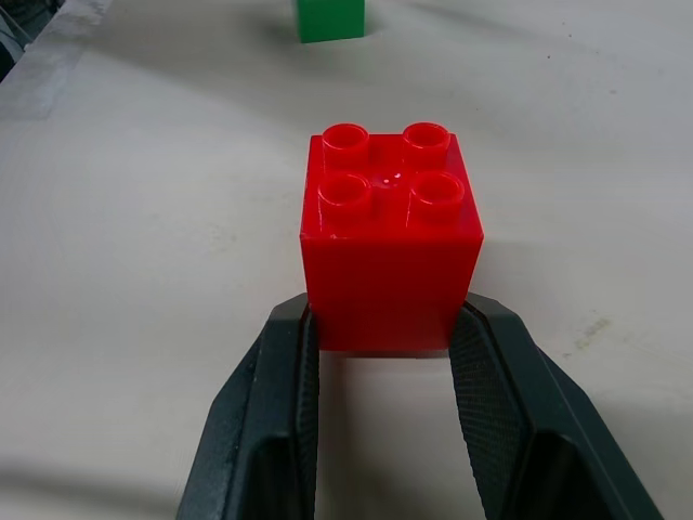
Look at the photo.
(1) Compute the depth of the spot at pixel (273, 384) in camera coordinates. (Unit: cm) Number only.
Solution: 6
(2) What's the camera depth reading for the red cube? (Unit: cm) Number only.
Solution: 7
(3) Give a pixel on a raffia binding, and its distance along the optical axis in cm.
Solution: raffia binding not found
